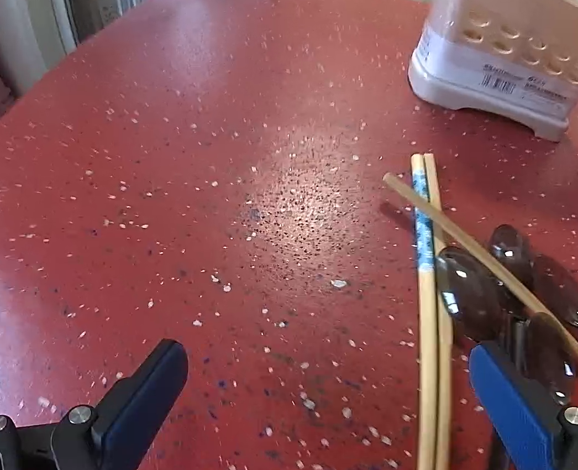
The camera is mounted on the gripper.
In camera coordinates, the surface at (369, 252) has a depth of 16 cm.
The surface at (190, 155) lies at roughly 20 cm from the camera.
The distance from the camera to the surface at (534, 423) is 6 cm.
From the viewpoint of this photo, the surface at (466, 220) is 18 cm away.
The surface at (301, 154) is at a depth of 20 cm.
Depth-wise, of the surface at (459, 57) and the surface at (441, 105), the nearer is the surface at (459, 57).
